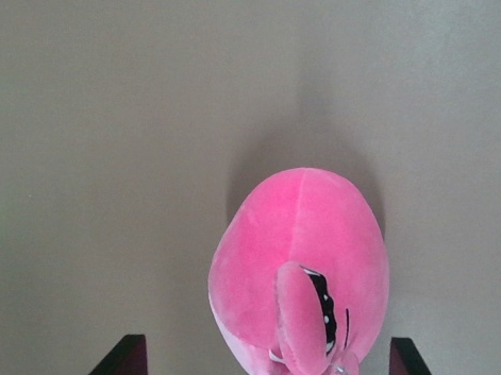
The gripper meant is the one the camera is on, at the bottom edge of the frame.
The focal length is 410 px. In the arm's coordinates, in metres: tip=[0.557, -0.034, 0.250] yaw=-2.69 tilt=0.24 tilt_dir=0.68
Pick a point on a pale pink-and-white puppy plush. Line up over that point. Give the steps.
Pale pink-and-white puppy plush: pixel (299, 272)
Going straight down, the gripper lands at: (297, 313)
Error right in the picture ≈ -0.002 m
Error up in the picture ≈ 0.016 m
Picture right, in the arm's axes = (cos(yaw), sin(yaw)) = (cos(-2.69), sin(-2.69)) = (-0.900, -0.436)
Picture up, in the arm's axes = (-sin(yaw), cos(yaw)) = (0.436, -0.900)
Move = error right * picture right + error up * picture up = -0.002 * (-0.900, -0.436) + 0.016 * (0.436, -0.900) = (0.009, -0.014) m
Goal = tip + move = (0.557, -0.034) + (0.009, -0.014) = (0.566, -0.048) m
Length of the move = sqrt(0.009^2 + (-0.014)^2) = 0.017 m
Lined up before the move (within 0.02 m)? 0.017 < 0.02, so yes
